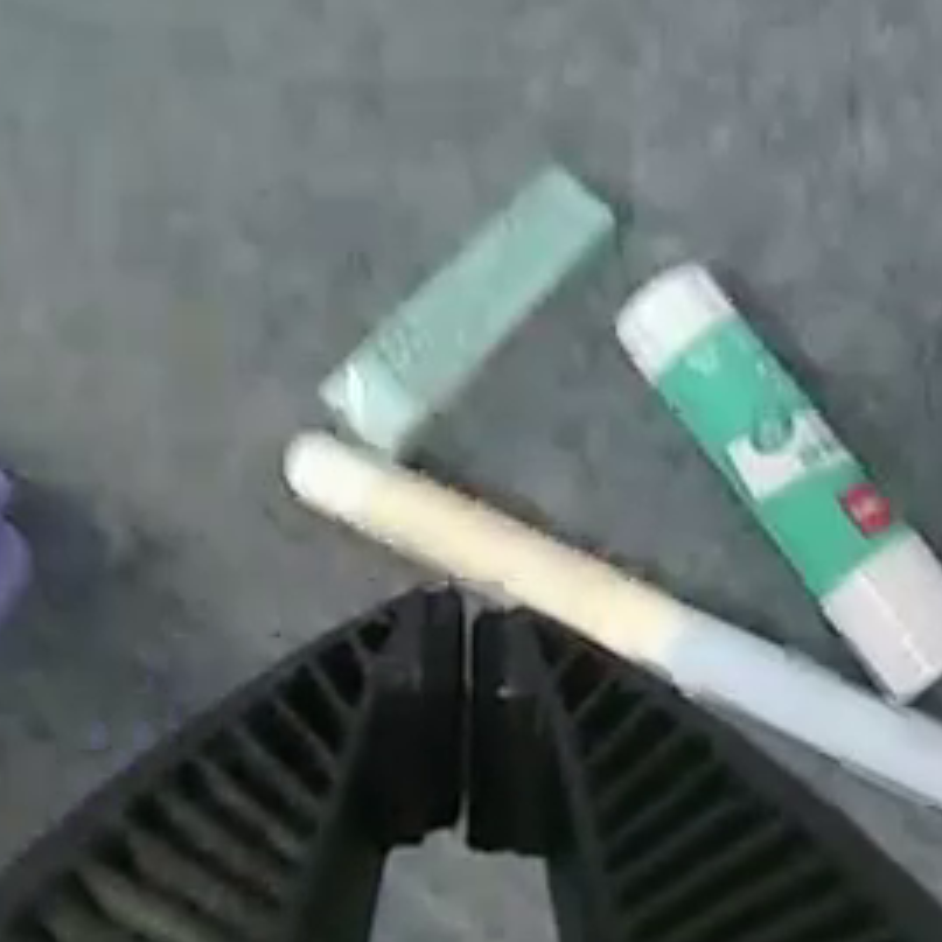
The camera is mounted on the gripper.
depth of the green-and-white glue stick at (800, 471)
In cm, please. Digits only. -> 27.2
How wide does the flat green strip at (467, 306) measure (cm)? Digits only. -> 1.9
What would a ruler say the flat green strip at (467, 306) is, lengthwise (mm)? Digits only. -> 68
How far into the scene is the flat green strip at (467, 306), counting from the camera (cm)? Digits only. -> 30.0
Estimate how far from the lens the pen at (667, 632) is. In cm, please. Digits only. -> 27.2
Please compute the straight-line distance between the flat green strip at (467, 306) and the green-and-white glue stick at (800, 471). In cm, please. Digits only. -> 7.2
